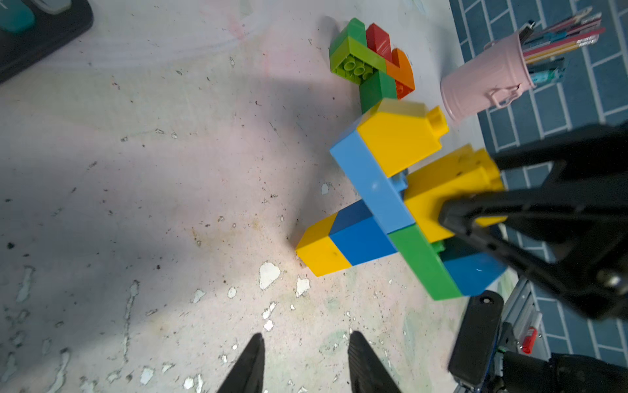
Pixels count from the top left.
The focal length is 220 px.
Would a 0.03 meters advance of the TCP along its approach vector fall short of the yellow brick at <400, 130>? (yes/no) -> Yes
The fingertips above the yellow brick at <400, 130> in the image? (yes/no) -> No
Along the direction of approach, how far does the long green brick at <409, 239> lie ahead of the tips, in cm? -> 5.2
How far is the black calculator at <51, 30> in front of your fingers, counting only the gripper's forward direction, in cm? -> 8.9
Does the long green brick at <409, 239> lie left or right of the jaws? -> right
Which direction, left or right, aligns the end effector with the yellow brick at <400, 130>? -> right
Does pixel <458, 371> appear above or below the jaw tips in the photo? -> Below
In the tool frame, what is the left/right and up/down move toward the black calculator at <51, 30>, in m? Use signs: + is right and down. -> (-0.141, -0.117)
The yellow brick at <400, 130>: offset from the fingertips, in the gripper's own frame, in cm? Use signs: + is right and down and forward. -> (4.6, -7.2, 5.1)
